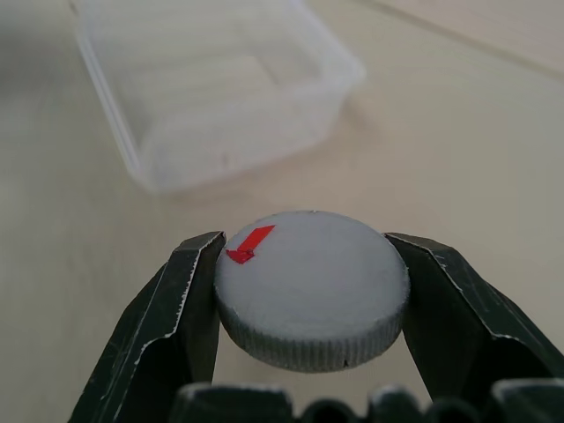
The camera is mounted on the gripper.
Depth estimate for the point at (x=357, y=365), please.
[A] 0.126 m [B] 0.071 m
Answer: B
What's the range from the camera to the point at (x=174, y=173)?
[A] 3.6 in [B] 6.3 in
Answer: B
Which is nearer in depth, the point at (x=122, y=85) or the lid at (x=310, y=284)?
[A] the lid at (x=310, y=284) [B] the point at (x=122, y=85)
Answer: A
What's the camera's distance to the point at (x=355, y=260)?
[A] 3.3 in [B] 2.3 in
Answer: A
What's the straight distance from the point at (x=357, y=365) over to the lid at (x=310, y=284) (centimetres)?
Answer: 1.9 cm
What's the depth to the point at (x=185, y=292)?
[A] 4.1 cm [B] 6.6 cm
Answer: B
